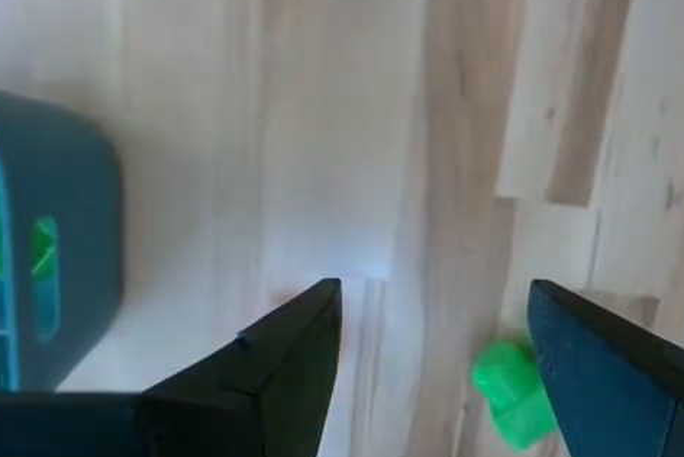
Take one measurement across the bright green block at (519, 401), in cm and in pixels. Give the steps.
Real span ≈ 4.6 cm
Edges: (491, 346), (538, 439)
Span in pixels = √((538 - 491)² + (439 - 346)²) = 104 px
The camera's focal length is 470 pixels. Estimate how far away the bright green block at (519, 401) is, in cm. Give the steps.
Depth = focal length × real span / span in pixels = 470 × 4.6 / 104 = 20.8 cm
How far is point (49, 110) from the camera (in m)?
0.19
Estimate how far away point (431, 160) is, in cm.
21.4
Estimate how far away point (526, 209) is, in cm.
21.7
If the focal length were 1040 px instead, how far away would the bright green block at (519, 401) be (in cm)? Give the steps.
Depth = focal length × real span / span in pixels = 1040 × 4.6 / 104 = 46.0 cm
